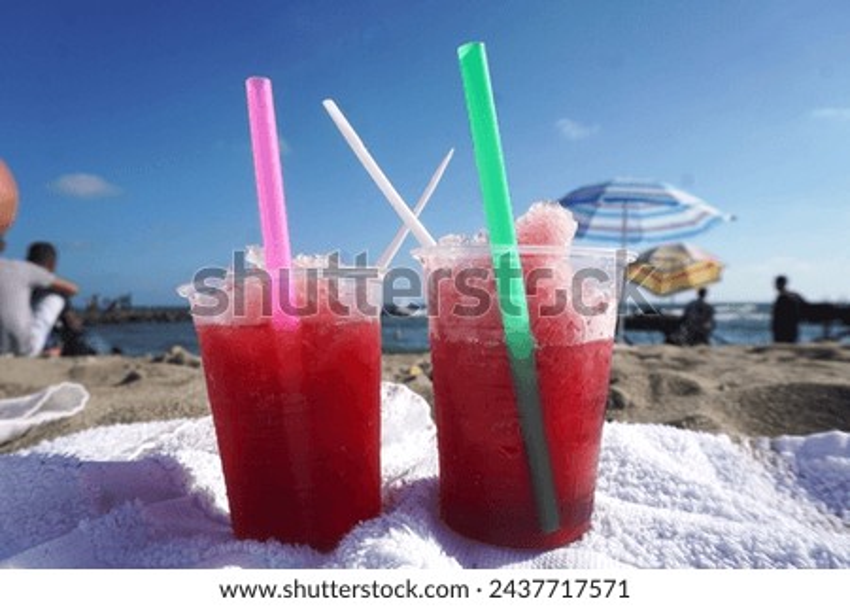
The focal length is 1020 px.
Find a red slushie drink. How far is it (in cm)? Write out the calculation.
Location: (490, 386)
Edge pixels: (509, 545), (535, 205)
Size in the image = sqrt((535 - 509)^2 + (545 - 205)^2) = 341 px
Real size ≈ 14.6 cm
Distance from the camera = focal length * real size / size in the image = 1020 * 14.6 / 341 = 43.7 cm
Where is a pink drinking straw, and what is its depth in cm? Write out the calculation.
Location: (269, 188)
Edge pixels: (255, 76), (284, 326)
Size in the image = sqrt((284 - 255)^2 + (326 - 76)^2) = 252 px
Real size ≈ 10.5 cm
Distance from the camera = focal length * real size / size in the image = 1020 * 10.5 / 252 = 42.5 cm
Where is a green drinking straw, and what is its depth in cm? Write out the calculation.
Location: (507, 280)
Edge pixels: (473, 42), (548, 530)
Size in the image = sqrt((548 - 473)^2 + (530 - 42)^2) = 494 px
Real size ≈ 20.5 cm
Distance from the camera = focal length * real size / size in the image = 1020 * 20.5 / 494 = 42.3 cm
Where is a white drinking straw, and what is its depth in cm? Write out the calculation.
Location: (378, 174)
Edge pixels: (325, 99), (429, 244)
Size in the image = sqrt((429 - 325)^2 + (244 - 99)^2) = 178 px
Real size ≈ 7.8 cm
Distance from the camera = focal length * real size / size in the image = 1020 * 7.8 / 178 = 44.7 cm
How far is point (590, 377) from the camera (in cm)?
44.1
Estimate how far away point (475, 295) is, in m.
0.432
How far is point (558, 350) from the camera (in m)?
0.430
